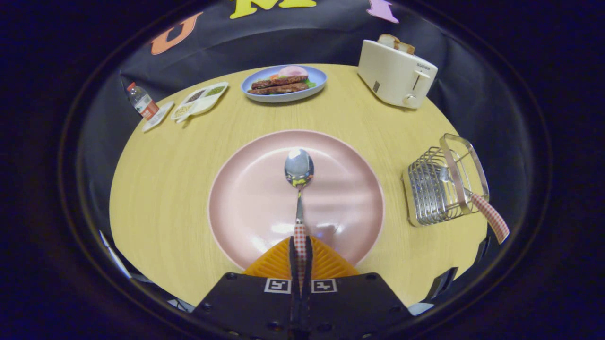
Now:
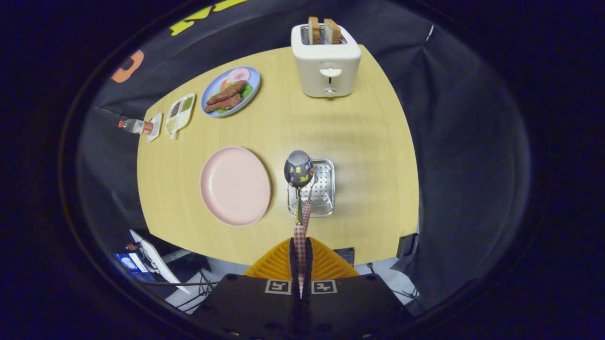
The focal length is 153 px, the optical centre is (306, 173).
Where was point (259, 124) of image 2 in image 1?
[335, 119]
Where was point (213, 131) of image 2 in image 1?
[253, 119]
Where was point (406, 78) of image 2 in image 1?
hidden
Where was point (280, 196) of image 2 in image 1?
[388, 220]
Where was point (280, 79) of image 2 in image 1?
[345, 85]
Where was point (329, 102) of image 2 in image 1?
[403, 113]
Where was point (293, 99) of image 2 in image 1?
[368, 103]
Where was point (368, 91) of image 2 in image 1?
[425, 109]
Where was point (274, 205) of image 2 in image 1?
[380, 238]
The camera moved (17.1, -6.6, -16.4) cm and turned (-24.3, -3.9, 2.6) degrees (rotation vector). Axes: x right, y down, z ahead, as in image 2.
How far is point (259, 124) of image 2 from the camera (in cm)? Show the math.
Match in image 1: (335, 119)
Lens distortion: too large to triangulate
Depth by eye ~ 34.0 cm
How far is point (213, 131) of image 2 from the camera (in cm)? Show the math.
Match in image 1: (253, 119)
Lens distortion: too large to triangulate
Depth by eye ~ 34.9 cm
